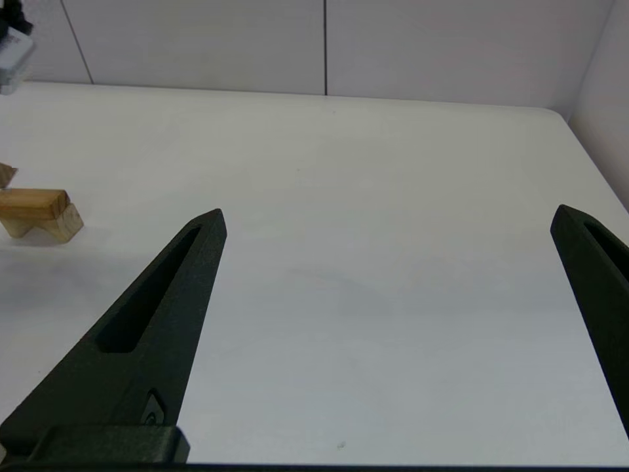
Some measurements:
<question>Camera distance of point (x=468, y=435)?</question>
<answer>About 11.6 inches</answer>
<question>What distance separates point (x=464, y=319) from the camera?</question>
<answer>About 14.8 inches</answer>
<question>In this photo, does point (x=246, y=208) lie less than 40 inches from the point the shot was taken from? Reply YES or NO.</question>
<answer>YES</answer>
